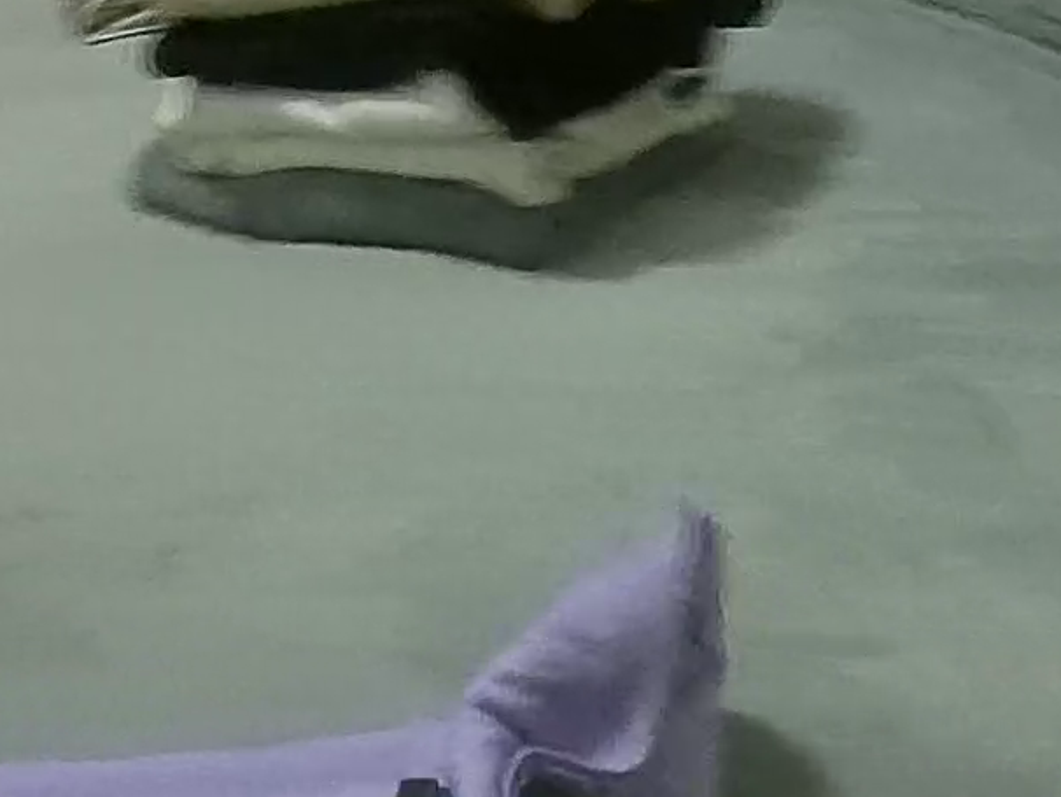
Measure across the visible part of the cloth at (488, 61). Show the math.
True size ≈ 18.4 cm
Opposite edges: (225, 87), (715, 39)
Size in pixels = √((715 − 225)² + (87 − 39)²) = 492 px
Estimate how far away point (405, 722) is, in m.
0.228
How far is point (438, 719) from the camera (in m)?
0.228
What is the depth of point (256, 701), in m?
0.237
